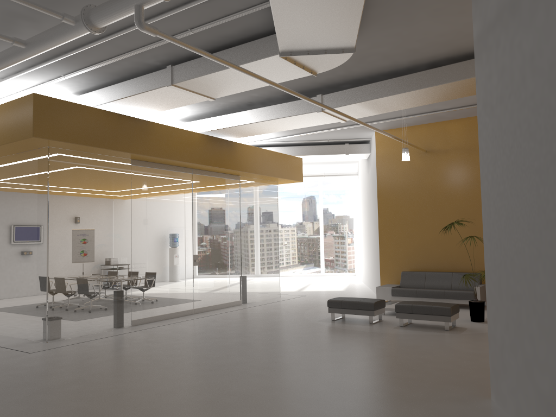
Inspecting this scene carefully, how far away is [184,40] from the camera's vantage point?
690 centimetres

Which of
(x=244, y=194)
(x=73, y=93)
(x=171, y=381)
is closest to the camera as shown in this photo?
(x=171, y=381)

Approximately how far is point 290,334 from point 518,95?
5.59 metres

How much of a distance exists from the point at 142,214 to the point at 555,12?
807cm

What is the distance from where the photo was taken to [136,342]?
7.87 meters

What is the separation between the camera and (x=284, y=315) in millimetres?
10357

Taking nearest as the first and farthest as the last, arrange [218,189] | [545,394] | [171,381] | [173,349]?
[545,394]
[171,381]
[173,349]
[218,189]

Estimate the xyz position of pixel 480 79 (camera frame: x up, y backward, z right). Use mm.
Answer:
(1298, -4826, 2033)

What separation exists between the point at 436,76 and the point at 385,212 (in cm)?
549

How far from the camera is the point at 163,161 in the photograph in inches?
391

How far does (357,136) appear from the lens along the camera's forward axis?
13.7 metres

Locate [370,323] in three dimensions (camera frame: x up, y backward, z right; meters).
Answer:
(-2.18, -9.09, 1.75)

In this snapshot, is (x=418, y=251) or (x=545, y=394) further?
(x=418, y=251)

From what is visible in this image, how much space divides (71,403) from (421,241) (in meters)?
9.41

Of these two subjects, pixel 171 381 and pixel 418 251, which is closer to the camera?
pixel 171 381

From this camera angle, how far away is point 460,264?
38.4 feet

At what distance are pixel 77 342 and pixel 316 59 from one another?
5867 millimetres

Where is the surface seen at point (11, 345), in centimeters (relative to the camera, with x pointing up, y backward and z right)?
(-223, -782, -433)

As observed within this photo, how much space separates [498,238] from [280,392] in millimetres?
2712

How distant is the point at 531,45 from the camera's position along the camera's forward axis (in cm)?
370

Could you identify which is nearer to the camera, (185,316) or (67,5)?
(67,5)

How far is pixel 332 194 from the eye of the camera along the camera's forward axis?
21.1m

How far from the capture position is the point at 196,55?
7.48 metres
